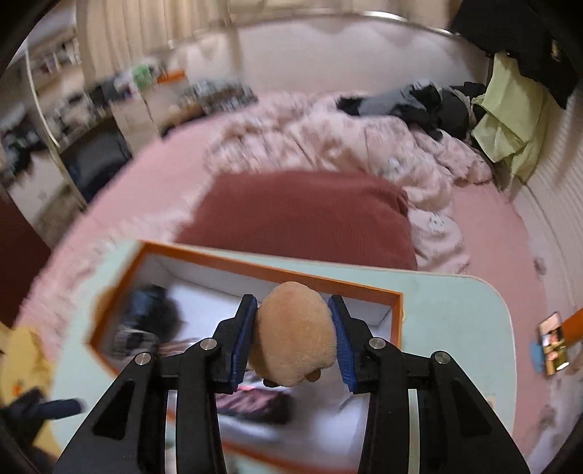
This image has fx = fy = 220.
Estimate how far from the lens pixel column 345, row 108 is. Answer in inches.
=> 31.1 inches
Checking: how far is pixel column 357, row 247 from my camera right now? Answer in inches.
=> 9.5 inches
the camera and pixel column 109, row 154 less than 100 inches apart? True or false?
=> True
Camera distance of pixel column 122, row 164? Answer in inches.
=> 48.0 inches
